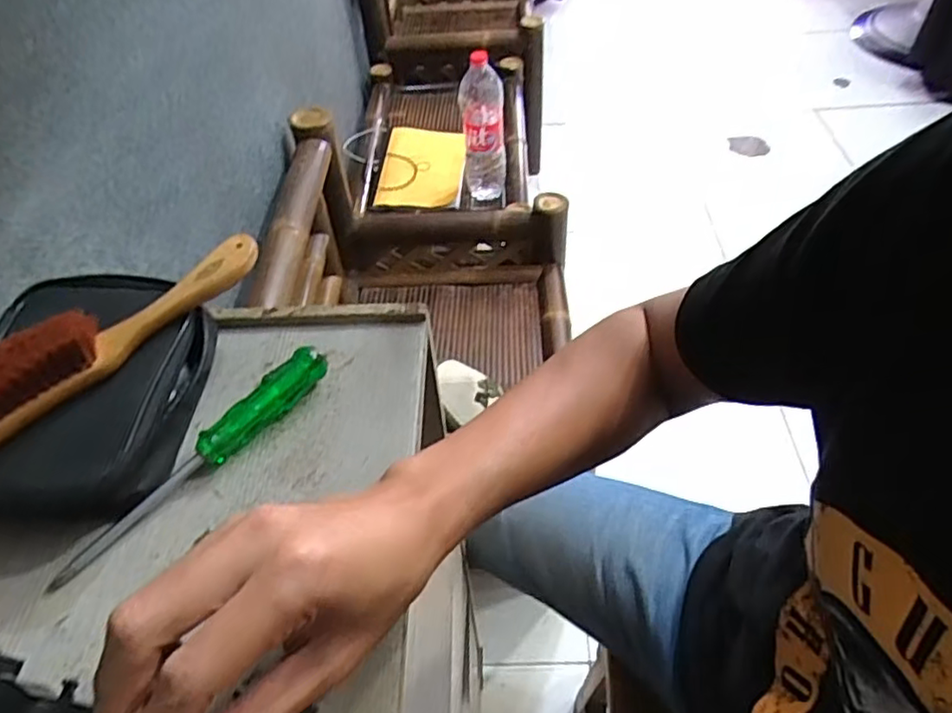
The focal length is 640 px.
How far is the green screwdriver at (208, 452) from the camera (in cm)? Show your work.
Edge pixels: (52, 592), (323, 353)
Real span across the line of sight ≈ 21.9 cm
Span in the image = √((323 − 52)² + (592 − 353)²) = 361 px
Depth = focal length × real span ÷ span in the image = 640 × 21.9 ÷ 361 = 38.8 cm
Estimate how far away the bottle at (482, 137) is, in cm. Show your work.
Edge pixels: (479, 50), (484, 205)
Real span across the line of sight ≈ 34.2 cm
Span in the image = √((484 − 479)² + (205 − 50)²) = 155 px
Depth = focal length × real span ÷ span in the image = 640 × 34.2 ÷ 155 = 141.2 cm
